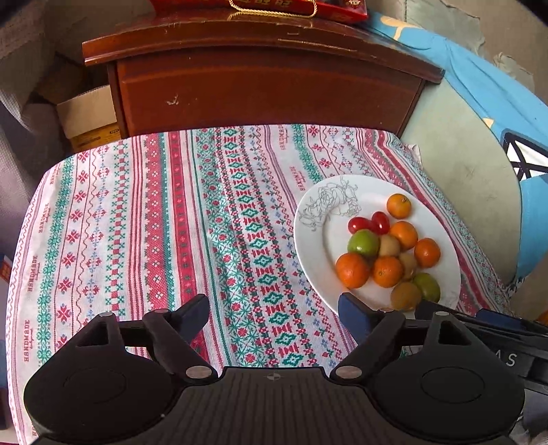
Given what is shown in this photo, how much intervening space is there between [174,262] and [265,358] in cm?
11.2

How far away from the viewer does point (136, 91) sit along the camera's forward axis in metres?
0.220

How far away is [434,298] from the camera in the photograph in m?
0.202

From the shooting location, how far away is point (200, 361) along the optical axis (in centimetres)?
6.5

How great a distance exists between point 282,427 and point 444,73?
18.79 inches

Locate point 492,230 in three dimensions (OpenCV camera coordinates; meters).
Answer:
(0.320, -0.007, 0.275)

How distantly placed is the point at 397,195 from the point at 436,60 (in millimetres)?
277

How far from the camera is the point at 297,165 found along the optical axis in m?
0.312

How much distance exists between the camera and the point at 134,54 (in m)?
0.176

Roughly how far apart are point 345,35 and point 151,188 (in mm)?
286

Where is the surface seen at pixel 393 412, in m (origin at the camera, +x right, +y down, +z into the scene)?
(0.026, 0.040, 0.042)

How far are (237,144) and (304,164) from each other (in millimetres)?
89

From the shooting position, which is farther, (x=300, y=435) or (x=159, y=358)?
(x=159, y=358)

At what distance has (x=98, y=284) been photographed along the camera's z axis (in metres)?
0.186

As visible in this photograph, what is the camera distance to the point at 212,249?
8.88 inches

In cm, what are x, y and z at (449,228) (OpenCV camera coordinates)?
(23.8, -1.0, 29.0)

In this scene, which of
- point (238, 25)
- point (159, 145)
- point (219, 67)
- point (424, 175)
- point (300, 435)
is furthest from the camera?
point (424, 175)

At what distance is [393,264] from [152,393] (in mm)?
214

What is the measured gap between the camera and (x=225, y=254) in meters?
0.225

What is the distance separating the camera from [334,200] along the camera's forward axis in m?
0.276

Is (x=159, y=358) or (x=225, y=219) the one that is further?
(x=225, y=219)

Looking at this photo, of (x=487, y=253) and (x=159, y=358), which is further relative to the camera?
(x=487, y=253)

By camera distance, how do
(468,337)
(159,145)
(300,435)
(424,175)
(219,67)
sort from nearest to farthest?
(300,435) → (468,337) → (219,67) → (159,145) → (424,175)
